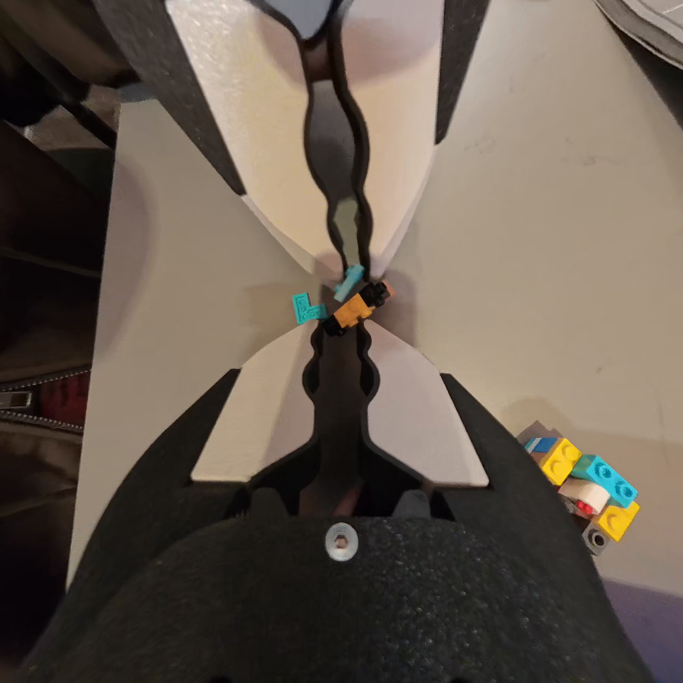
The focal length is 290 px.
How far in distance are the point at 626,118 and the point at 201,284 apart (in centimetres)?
23.3

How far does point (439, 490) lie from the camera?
0.206ft

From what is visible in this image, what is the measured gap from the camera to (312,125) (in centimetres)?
16.8

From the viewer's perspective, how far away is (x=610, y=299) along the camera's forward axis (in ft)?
0.426

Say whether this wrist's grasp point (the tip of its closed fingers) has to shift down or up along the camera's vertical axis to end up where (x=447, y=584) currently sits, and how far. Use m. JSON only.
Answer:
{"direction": "down", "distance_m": 0.047}

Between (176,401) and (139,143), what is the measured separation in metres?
0.171

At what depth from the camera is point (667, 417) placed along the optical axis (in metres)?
0.121

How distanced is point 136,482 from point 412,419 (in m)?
0.067

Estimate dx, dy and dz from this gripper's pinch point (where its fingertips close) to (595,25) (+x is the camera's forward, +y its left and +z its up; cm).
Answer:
(0.0, -12.9, 15.1)

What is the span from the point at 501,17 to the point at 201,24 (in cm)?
18.0

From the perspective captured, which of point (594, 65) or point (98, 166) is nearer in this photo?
point (594, 65)

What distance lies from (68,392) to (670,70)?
0.392 meters

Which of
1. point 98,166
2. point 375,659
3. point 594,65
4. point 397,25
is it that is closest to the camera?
point 375,659

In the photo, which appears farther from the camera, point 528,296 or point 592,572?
point 528,296

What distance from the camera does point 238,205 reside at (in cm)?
17.0

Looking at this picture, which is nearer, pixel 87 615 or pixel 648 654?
pixel 87 615

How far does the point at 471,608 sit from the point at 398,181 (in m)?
0.106

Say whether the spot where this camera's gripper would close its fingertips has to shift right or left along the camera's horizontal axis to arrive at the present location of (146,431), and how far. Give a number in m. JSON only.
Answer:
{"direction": "left", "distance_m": 0.110}

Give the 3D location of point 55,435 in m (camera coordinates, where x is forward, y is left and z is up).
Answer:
(0.184, 0.184, -0.060)

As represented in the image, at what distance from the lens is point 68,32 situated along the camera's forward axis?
15.7 cm

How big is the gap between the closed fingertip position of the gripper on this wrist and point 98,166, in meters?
0.361

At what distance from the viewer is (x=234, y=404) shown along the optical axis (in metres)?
0.082

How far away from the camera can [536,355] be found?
0.133m

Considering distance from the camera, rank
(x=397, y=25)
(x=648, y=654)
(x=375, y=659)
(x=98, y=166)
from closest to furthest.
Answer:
(x=375, y=659) < (x=397, y=25) < (x=648, y=654) < (x=98, y=166)

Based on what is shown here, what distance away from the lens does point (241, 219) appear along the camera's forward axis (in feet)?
0.554

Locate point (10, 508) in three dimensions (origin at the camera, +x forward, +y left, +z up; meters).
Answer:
(0.164, 0.190, -0.096)

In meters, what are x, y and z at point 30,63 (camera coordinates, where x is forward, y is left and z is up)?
(0.191, 0.207, 0.185)
